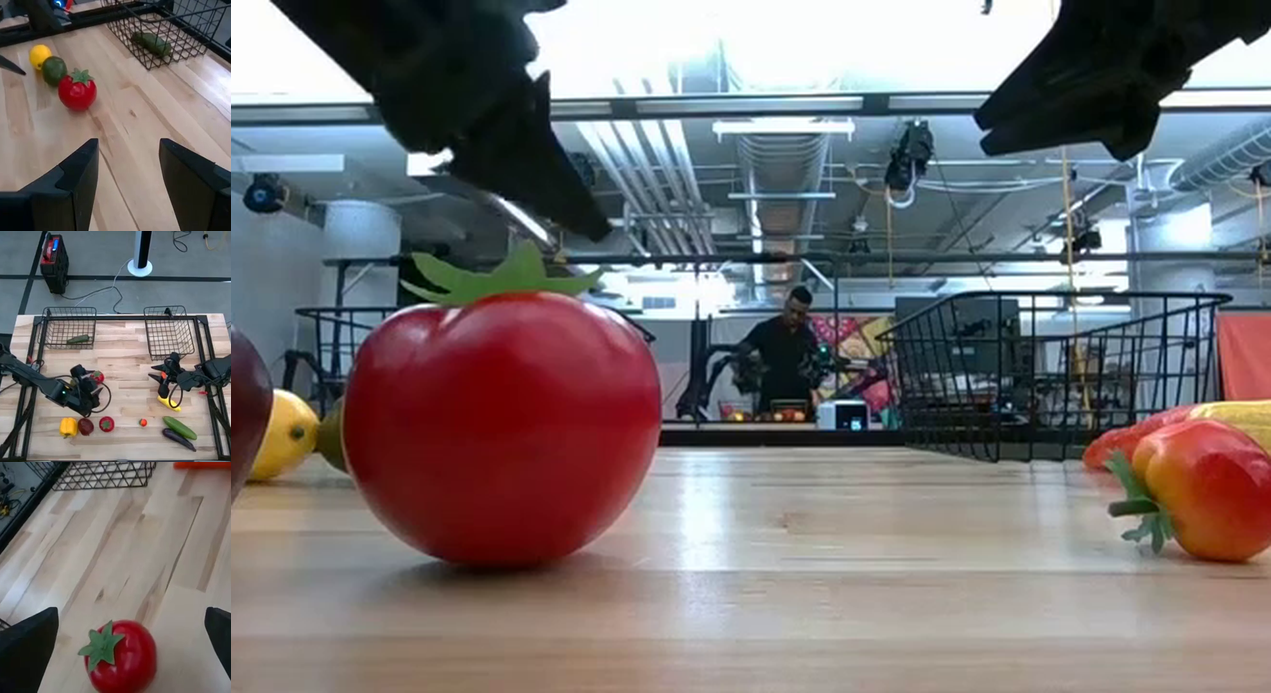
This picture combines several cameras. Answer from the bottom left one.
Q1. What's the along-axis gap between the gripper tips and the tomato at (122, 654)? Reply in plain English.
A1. Moving straight along its axis, the tool tip reaches the level of the tomato at (122, 654) after 4.4cm.

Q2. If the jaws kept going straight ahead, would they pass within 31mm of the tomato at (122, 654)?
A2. No

